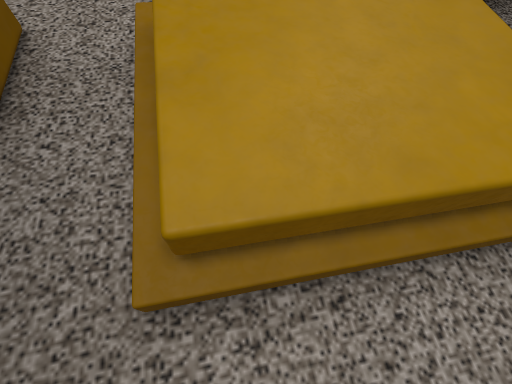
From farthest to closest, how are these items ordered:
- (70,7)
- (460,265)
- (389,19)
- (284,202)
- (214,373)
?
(70,7)
(389,19)
(460,265)
(214,373)
(284,202)

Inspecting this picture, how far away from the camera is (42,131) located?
965 mm

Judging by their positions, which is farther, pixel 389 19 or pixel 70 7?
pixel 70 7

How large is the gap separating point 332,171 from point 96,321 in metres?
0.70

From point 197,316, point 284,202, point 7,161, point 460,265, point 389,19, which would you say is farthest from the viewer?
point 389,19

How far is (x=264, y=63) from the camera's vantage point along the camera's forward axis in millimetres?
837

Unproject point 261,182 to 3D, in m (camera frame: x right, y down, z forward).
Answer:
(0.013, -0.022, 0.640)

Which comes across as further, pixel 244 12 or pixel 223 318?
pixel 244 12

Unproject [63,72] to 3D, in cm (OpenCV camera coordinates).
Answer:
(-76.7, -47.6, 110.6)

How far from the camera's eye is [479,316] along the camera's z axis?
0.78m

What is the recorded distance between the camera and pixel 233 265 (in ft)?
2.28

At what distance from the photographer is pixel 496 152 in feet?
2.41

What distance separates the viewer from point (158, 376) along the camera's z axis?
0.66m

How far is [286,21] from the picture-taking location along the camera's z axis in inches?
37.35

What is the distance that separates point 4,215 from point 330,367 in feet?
3.29

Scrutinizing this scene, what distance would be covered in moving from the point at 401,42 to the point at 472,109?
32.7 cm

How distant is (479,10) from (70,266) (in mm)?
1676

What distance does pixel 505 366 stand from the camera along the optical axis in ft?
2.36

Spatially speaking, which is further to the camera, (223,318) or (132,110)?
(132,110)

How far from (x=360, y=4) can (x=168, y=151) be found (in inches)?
36.47

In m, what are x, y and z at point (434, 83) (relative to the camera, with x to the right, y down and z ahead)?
(0.546, -0.332, 0.849)

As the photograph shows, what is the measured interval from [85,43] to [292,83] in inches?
38.72

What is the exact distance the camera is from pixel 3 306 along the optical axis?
0.70 m
